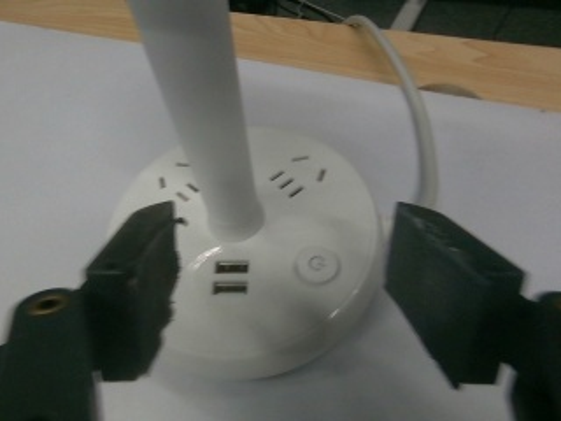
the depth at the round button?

142 millimetres

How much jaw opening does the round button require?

15 millimetres

